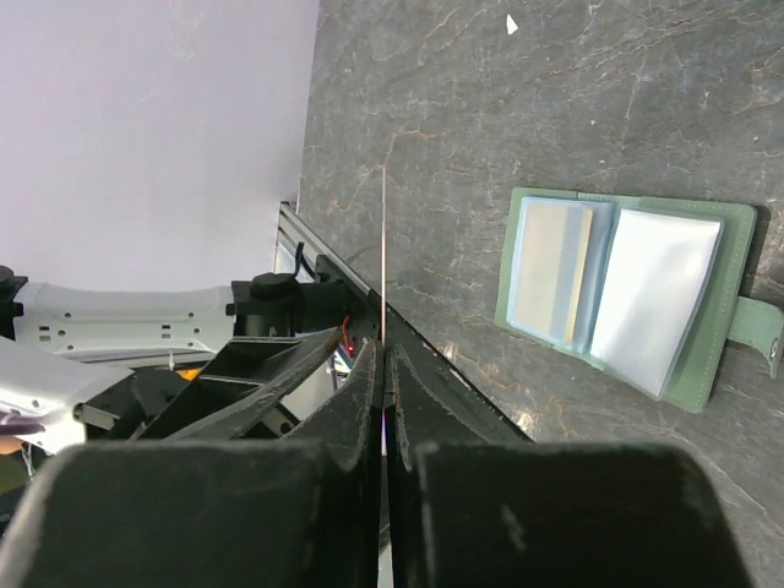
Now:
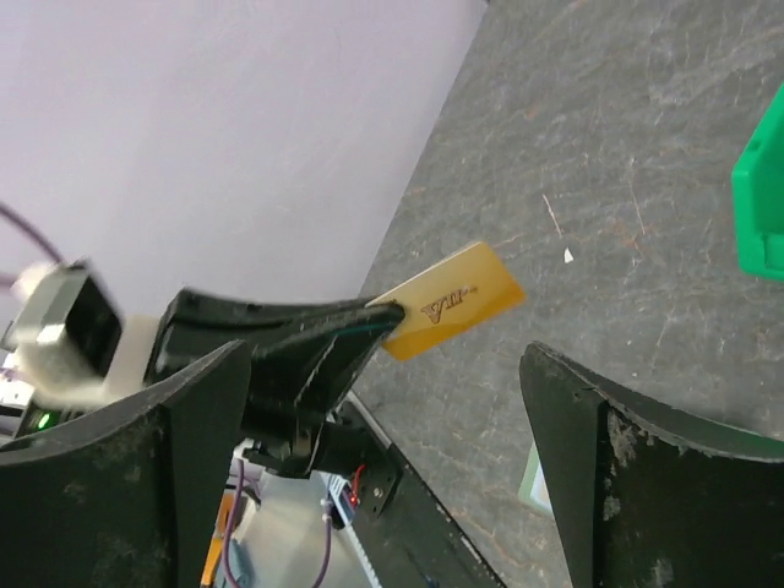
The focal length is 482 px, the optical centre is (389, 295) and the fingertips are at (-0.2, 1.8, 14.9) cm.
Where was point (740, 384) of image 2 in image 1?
[729, 144]
